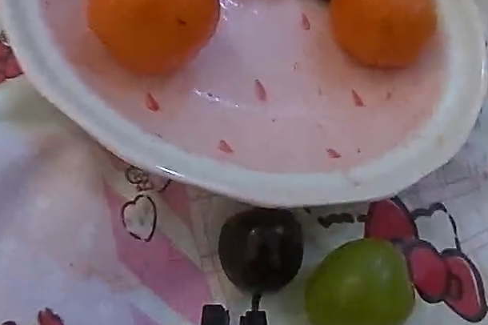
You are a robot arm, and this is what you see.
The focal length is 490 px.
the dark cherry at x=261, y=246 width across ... 2.6 cm
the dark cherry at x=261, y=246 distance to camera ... 14.0 cm
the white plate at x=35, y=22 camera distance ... 14.5 cm
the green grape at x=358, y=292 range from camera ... 13.1 cm
